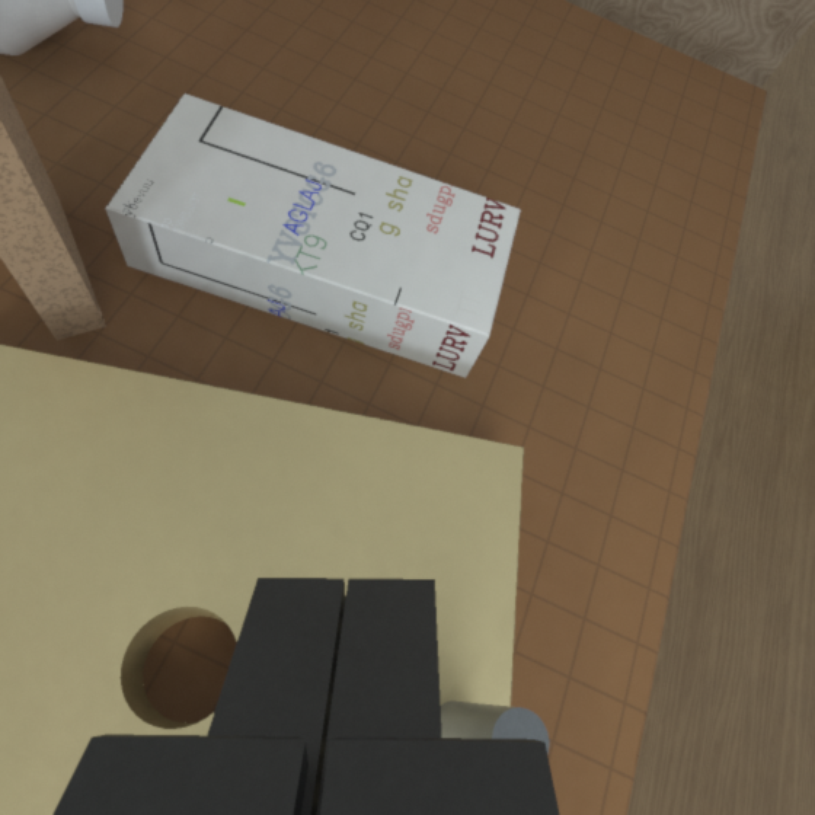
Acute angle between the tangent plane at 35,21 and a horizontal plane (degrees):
75 deg
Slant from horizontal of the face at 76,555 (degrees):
0 deg
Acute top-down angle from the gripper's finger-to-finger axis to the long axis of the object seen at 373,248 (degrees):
15 deg
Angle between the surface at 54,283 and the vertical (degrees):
0 deg
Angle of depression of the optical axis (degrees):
63 deg
